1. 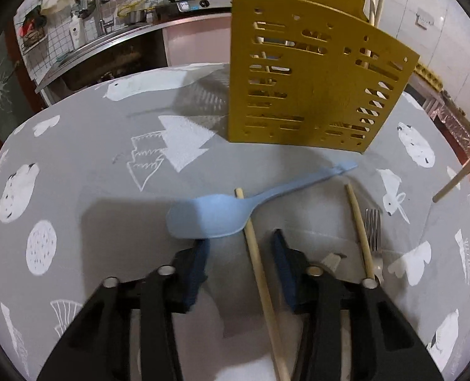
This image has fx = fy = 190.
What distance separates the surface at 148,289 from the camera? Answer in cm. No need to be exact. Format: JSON {"answer_cm": 6}
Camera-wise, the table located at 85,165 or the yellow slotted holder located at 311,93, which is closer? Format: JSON {"answer": "yellow slotted holder"}
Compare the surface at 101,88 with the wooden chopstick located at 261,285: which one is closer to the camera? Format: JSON {"answer": "wooden chopstick located at 261,285"}
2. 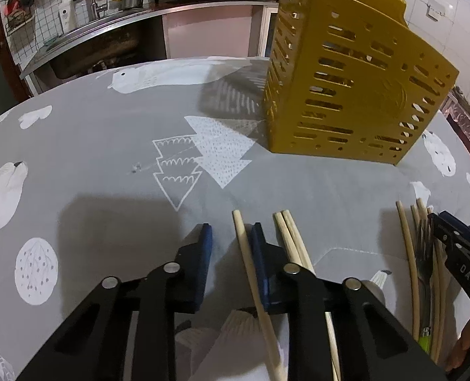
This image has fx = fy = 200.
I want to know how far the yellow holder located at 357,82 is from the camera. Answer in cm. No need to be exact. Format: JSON {"answer_cm": 10}
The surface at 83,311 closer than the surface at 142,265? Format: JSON {"answer": true}
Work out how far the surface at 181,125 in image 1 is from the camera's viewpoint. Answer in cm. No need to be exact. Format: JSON {"answer_cm": 18}
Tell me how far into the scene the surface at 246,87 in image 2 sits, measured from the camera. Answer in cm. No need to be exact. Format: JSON {"answer_cm": 20}
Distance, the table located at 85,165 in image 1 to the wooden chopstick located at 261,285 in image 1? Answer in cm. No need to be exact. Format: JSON {"answer_cm": 19}
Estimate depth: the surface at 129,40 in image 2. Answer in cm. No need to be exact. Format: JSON {"answer_cm": 62}
